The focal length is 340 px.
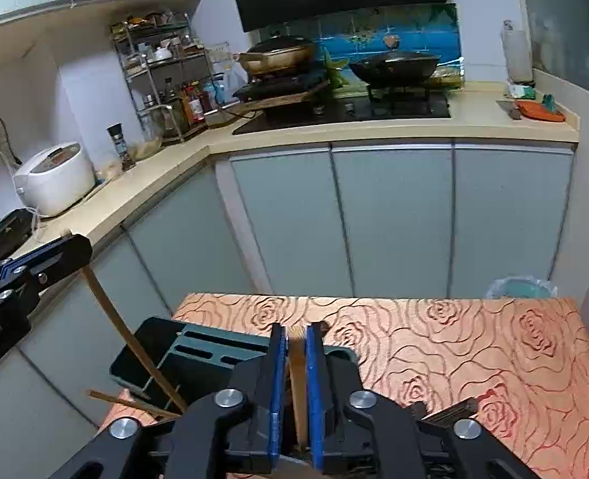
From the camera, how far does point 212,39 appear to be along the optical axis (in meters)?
1.418

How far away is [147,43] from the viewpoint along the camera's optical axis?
43.87 inches

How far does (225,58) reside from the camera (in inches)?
57.51

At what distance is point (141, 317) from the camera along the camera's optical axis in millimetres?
886

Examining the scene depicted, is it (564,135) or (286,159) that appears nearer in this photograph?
(564,135)

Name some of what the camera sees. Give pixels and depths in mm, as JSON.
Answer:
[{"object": "orange rose-pattern cloth", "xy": [490, 364], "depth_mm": 343}]

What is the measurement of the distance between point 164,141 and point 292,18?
28.88 inches

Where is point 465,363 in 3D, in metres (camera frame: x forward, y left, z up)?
(0.356, -0.211, -0.150)

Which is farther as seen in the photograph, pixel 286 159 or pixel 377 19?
pixel 377 19

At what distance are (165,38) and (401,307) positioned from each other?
1.461 meters

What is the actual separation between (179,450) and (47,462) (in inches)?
35.44

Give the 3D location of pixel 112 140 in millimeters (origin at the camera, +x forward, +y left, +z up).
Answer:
(1147, 717, 396)

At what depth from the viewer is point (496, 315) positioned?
0.398m

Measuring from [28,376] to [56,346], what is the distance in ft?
0.362

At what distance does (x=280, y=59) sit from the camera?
1057 mm

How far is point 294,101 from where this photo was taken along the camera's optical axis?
1048 millimetres

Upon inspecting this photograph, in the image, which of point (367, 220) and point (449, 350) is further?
point (367, 220)

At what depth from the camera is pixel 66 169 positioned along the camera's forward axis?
895 mm
